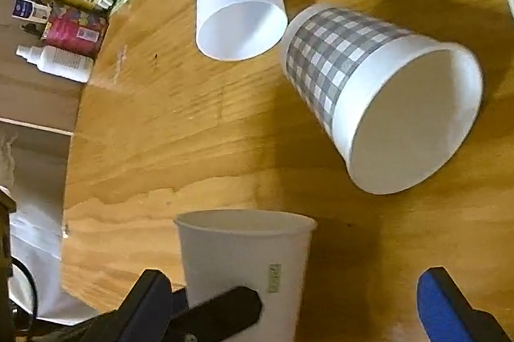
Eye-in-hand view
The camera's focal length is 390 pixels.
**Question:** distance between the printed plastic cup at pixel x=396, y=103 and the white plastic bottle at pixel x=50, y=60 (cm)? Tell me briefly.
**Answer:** About 57.3 centimetres apart.

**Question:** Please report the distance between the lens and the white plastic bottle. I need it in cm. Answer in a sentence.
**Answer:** It's 50.2 centimetres away.

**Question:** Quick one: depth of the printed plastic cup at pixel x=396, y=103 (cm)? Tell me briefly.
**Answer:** Roughly 14.5 centimetres from the viewpoint.

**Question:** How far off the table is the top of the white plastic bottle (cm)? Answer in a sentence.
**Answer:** It reaches 11.2 centimetres.

